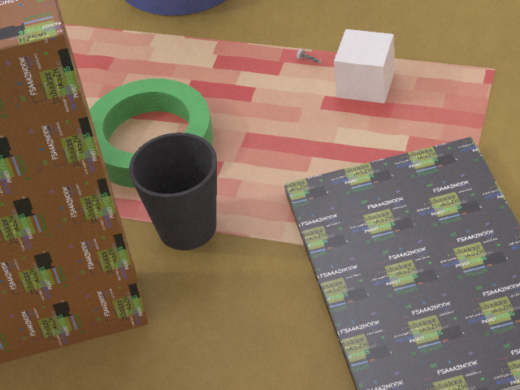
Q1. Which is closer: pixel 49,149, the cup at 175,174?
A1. pixel 49,149

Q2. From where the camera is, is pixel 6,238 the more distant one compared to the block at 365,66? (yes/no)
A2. no

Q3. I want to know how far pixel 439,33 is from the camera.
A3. 109.9 cm

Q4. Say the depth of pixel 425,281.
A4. 89.2 cm

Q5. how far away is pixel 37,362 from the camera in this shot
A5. 89.4 cm

